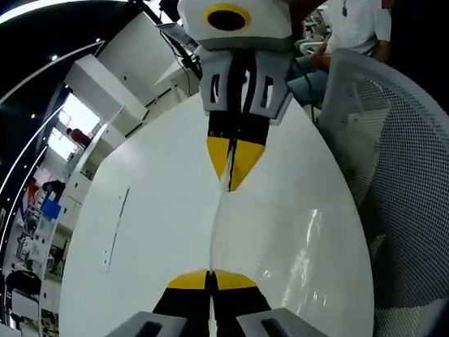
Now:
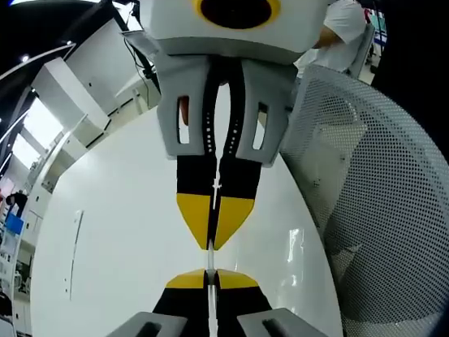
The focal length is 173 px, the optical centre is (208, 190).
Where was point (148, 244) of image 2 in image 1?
[193, 217]
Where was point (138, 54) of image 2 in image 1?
[175, 44]
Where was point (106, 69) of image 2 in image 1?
[141, 62]
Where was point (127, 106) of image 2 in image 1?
[164, 97]
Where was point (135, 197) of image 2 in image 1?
[181, 175]
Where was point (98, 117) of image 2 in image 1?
[136, 108]
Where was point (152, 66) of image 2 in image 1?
[190, 56]
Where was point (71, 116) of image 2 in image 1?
[107, 108]
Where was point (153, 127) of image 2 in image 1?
[197, 113]
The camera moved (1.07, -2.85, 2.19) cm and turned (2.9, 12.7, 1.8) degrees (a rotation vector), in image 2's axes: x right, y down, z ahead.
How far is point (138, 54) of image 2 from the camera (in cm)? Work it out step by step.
Same point in image 1: (175, 44)
Lens distortion: too large to triangulate
Depth: about 58.4 cm
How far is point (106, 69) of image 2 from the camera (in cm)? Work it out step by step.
Same point in image 1: (141, 62)
Lens distortion: too large to triangulate
Depth: about 295.6 cm
